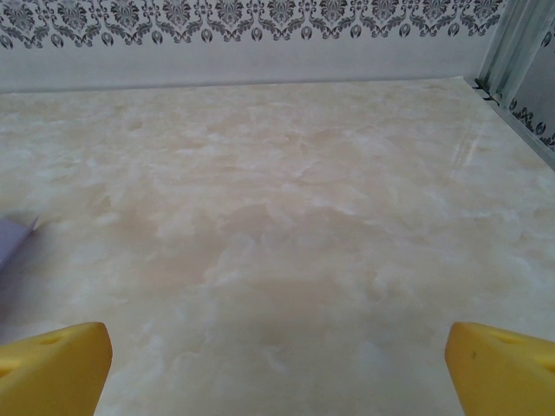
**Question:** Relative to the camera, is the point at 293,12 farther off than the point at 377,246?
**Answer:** Yes.

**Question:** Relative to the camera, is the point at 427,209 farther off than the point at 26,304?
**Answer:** Yes.

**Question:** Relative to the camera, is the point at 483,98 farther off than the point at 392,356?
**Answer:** Yes.

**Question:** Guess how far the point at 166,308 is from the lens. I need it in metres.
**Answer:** 0.198 m.

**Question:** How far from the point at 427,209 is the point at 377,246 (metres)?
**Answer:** 0.057 m.

